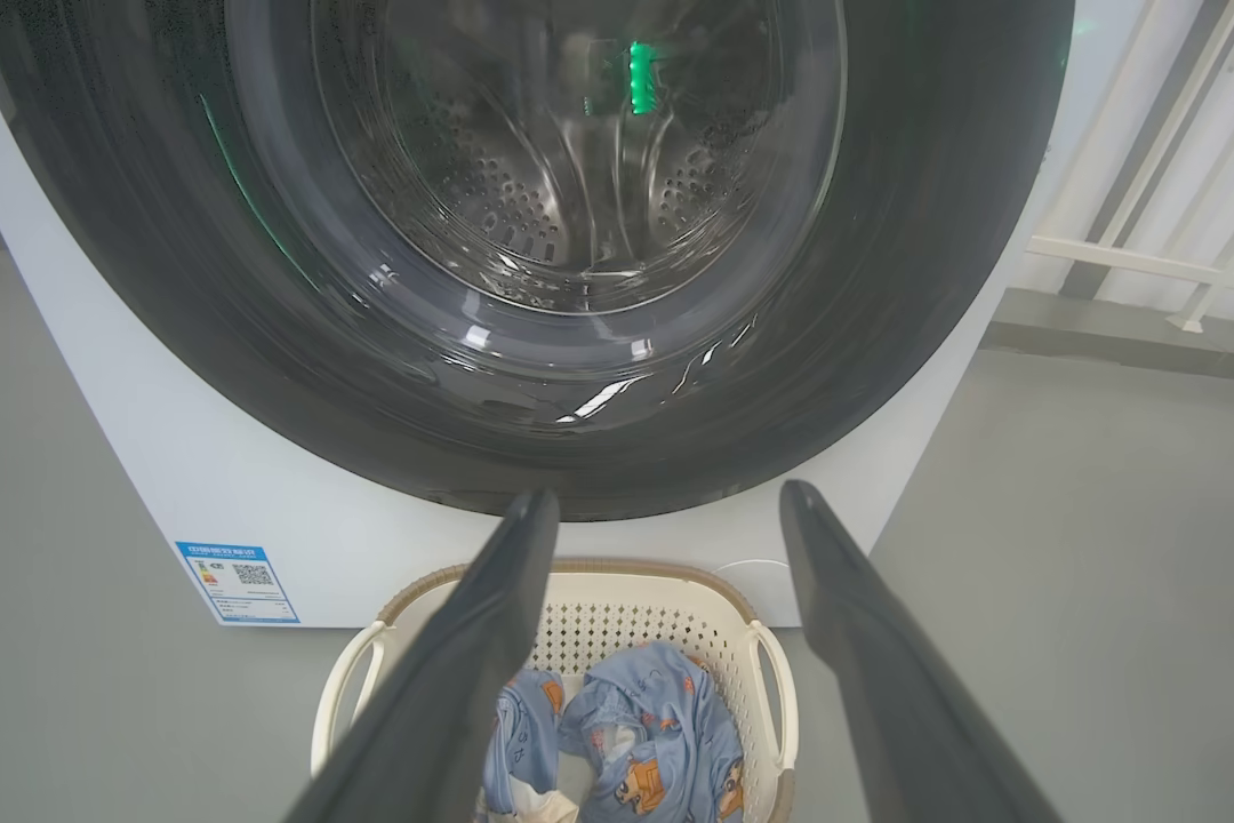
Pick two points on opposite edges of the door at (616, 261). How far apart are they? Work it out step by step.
Actual size ≈ 44.8 cm
Edge pixels: (91, 261), (998, 261)
Size in pixels = 998 − 91 = 907 px
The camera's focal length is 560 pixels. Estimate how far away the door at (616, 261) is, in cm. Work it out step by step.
Depth = focal length × actual size ÷ size in pixels = 560 × 44.8 ÷ 907 = 27.7 cm
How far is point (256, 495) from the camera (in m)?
0.388
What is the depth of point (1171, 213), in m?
1.072
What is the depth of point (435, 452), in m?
0.342
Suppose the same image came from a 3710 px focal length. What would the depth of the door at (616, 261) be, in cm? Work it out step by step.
Depth = focal length × actual size ÷ size in pixels = 3710 × 44.8 ÷ 907 = 183.3 cm
